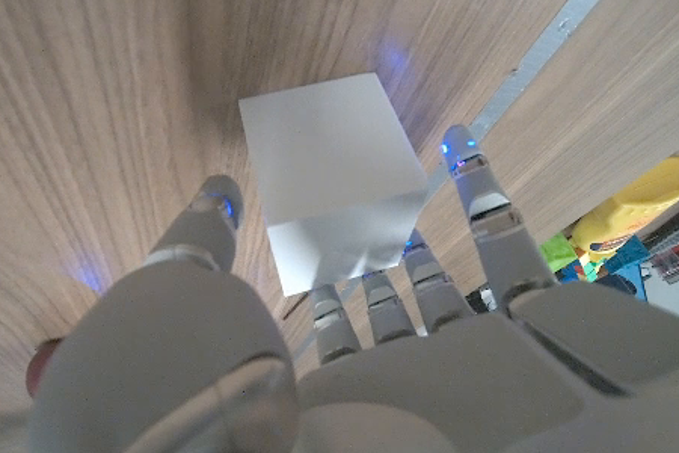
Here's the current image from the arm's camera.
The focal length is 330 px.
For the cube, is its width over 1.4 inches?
yes
